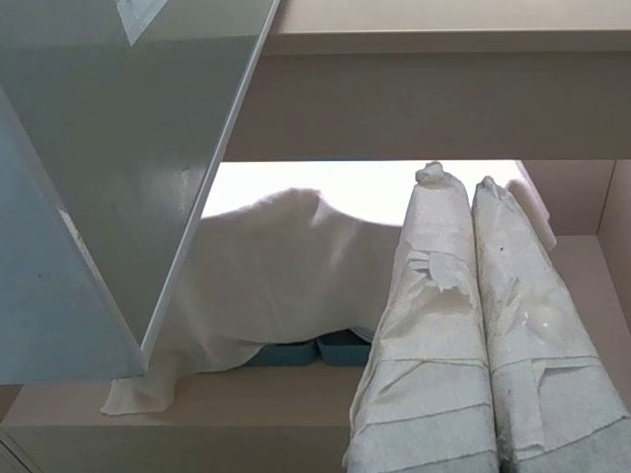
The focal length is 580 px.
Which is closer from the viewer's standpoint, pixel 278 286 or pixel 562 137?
pixel 562 137

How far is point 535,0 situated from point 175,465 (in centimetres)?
71.6

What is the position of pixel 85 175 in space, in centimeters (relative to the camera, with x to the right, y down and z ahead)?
(-5.0, -1.4, 14.1)

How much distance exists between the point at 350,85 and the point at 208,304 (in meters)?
0.386

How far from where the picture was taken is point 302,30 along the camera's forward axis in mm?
375

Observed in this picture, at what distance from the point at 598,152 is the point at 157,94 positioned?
0.339 meters

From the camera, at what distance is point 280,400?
2.432 feet

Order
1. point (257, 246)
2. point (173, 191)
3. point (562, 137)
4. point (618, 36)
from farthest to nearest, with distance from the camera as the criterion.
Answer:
point (257, 246), point (562, 137), point (618, 36), point (173, 191)

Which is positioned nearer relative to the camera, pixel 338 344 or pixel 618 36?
pixel 618 36

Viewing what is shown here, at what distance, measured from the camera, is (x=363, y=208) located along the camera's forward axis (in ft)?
2.001

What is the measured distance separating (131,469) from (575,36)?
0.770m

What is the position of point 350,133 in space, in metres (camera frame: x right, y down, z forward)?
(0.027, -0.074, 0.421)

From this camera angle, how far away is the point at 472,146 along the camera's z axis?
41.4cm

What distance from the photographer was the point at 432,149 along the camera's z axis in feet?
1.379

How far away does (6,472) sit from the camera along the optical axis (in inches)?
34.00

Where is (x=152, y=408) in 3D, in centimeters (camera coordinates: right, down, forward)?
(-19.5, 21.2, 75.8)

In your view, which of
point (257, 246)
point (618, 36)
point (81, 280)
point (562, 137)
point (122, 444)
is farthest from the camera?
point (122, 444)

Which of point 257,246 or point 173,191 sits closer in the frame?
point 173,191

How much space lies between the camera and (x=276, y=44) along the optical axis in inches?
14.90

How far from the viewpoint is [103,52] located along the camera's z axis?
155 mm

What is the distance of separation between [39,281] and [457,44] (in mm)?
296

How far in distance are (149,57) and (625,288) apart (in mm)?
749

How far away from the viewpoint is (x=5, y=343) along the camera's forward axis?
0.497 feet
